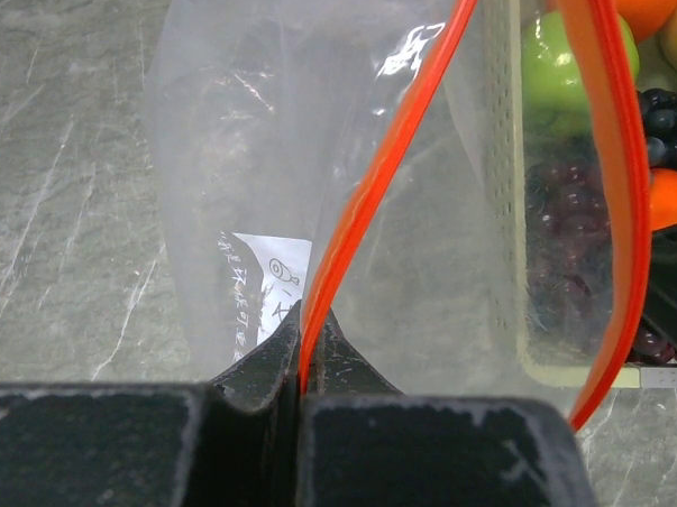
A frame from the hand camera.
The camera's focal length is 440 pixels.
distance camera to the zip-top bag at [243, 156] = 33.8 cm.
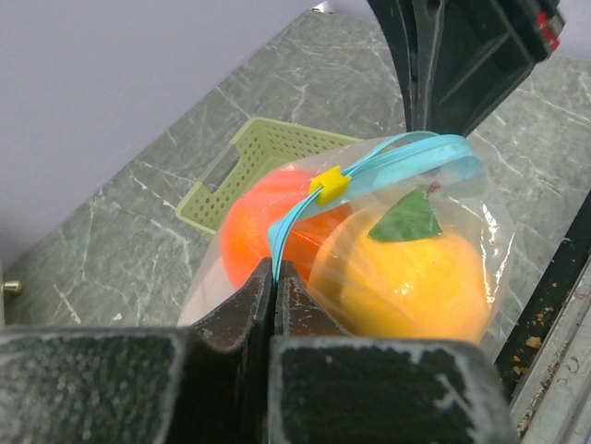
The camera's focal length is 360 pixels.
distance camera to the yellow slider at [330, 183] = 13.9 cm.
